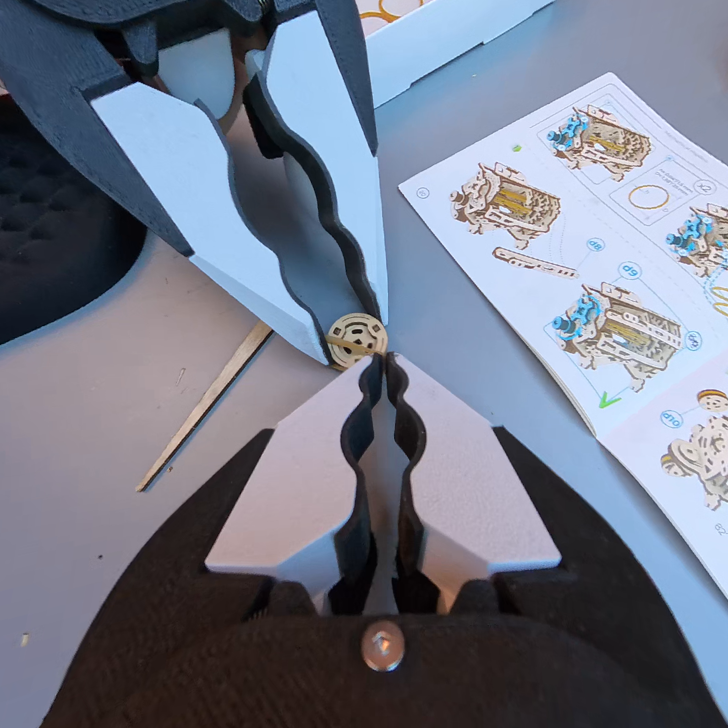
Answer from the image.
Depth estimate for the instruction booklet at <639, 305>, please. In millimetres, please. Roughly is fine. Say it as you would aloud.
one hundred fifty-nine millimetres

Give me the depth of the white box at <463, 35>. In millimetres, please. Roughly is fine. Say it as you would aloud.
two hundred eleven millimetres

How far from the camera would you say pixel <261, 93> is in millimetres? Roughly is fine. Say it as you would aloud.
one hundred eighteen millimetres

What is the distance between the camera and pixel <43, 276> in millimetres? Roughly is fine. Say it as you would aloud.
one hundred seventy-three millimetres

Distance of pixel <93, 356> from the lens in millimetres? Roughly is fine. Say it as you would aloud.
one hundred seventy-eight millimetres

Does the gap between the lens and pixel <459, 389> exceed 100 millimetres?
yes

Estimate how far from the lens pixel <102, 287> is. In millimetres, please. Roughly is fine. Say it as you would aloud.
one hundred eighty-six millimetres

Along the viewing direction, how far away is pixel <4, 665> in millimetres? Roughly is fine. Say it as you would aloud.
one hundred thirty-eight millimetres

